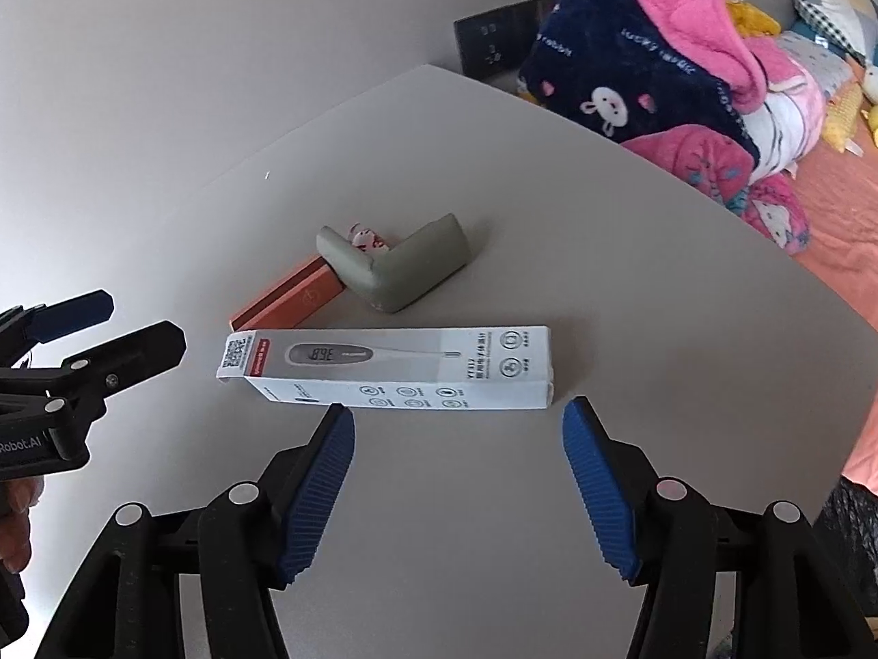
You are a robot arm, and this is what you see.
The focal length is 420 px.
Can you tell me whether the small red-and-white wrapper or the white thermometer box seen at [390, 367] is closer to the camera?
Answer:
white thermometer box
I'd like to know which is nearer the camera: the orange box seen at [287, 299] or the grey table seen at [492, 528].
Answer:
grey table
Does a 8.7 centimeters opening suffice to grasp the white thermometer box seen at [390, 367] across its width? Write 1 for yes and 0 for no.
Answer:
1
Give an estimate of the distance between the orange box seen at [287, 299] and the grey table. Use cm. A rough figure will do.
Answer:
15
